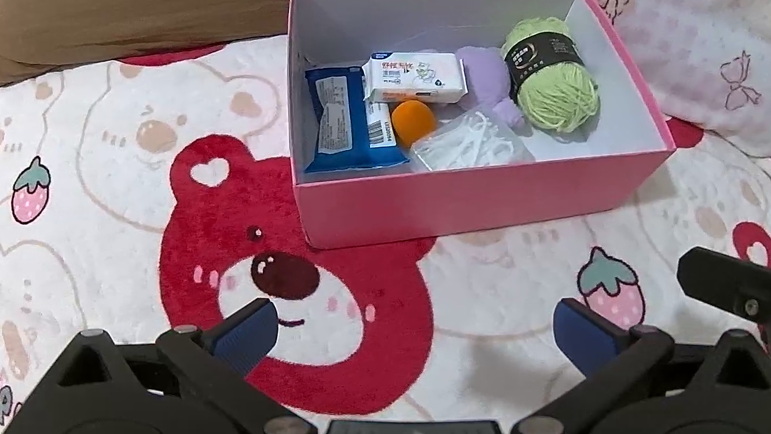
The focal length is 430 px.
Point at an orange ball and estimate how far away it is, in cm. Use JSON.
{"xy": [412, 123], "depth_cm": 35.6}
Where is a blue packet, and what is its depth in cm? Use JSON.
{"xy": [343, 123], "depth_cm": 35.6}
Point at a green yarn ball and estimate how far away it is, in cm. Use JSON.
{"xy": [557, 94], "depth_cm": 35.6}
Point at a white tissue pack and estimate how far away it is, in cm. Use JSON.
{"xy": [412, 79], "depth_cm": 35.6}
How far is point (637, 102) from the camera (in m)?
0.325
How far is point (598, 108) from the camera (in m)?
0.384
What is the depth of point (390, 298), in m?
0.319
